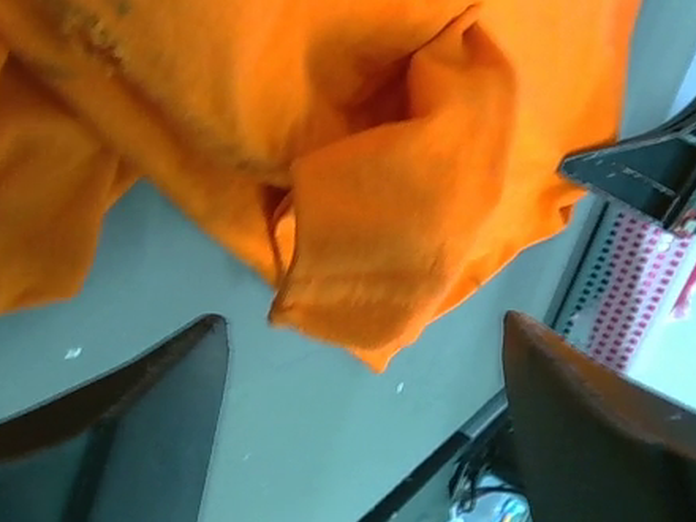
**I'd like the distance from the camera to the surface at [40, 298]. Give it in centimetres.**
Somewhere near 13.1 cm.

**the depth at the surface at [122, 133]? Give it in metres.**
About 0.122 m.

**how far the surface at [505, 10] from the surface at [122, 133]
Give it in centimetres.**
Roughly 20.1 cm.

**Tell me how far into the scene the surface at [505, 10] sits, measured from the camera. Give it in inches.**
The depth is 10.4 in.

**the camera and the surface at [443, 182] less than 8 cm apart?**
No.

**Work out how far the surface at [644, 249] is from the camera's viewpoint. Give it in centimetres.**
64.6 cm or so.

